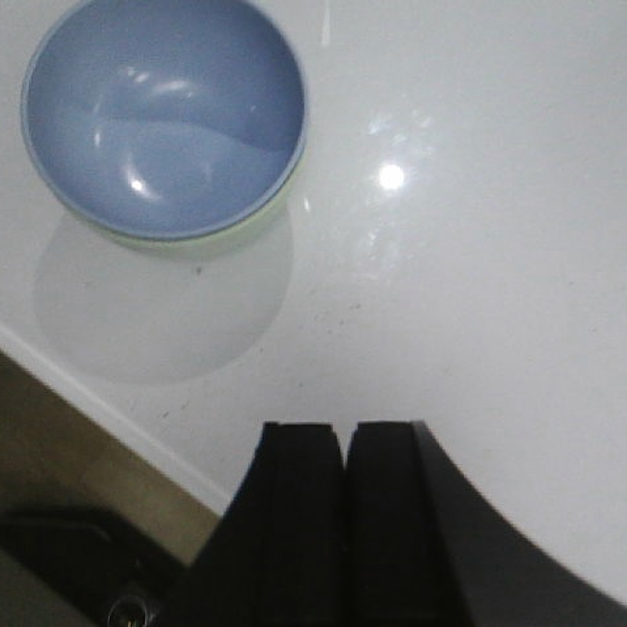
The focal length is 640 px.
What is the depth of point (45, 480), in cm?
98.5
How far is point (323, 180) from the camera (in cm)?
38.7
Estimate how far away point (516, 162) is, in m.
0.397
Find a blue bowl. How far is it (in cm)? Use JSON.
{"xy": [163, 105], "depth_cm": 36.9}
